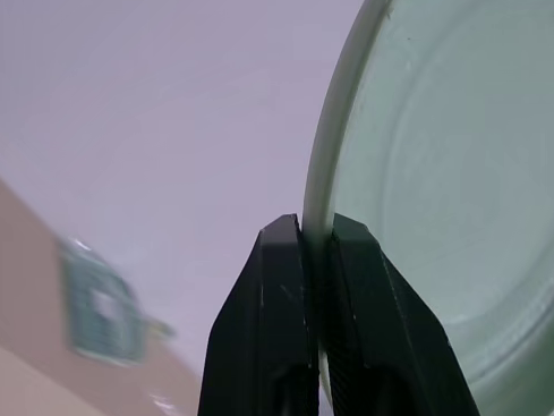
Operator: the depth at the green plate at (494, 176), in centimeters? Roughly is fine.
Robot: It's about 14 cm away.
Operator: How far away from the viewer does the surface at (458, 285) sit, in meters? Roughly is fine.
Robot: Roughly 0.15 m from the viewpoint.
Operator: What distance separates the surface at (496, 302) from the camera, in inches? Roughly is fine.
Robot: Roughly 7 in.
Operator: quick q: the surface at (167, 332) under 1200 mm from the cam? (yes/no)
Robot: yes
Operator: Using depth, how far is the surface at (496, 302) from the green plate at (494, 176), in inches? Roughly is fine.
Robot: Close to 2 in.
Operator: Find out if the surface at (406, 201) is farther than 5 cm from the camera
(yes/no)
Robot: yes
